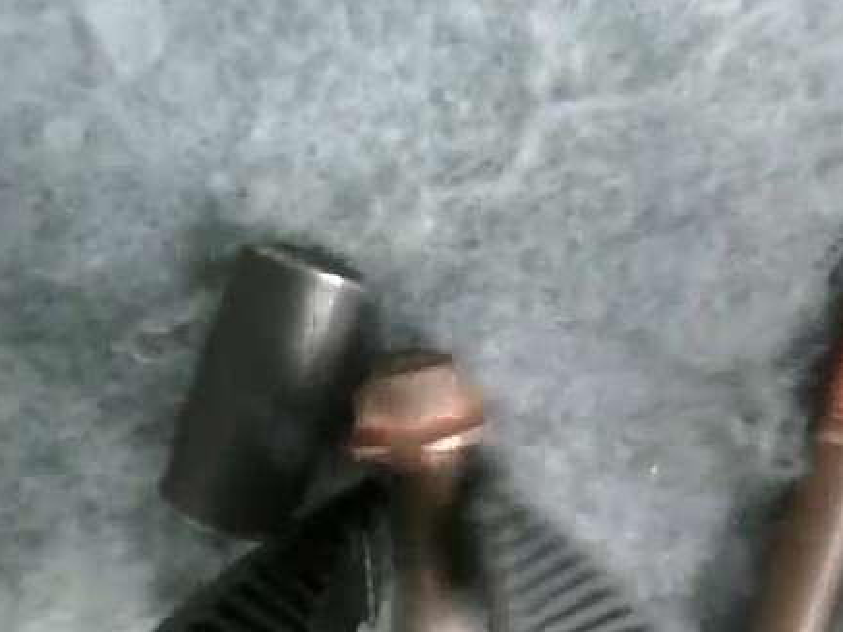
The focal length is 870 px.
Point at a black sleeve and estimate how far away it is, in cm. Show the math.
Position in the image: (269, 391)
Endpoints: (224, 532), (320, 256)
Span in the image = sqrt((320 - 224)**2 + (532 - 256)**2) = 292 px
True span ~ 3.5 cm
Distance from the camera = focal length * true span / span in the image = 870 * 3.5 / 292 = 10.4 cm
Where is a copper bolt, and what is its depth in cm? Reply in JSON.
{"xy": [422, 428], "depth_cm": 10.5}
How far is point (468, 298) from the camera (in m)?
0.114
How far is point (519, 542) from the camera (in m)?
0.107
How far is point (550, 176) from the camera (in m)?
0.111
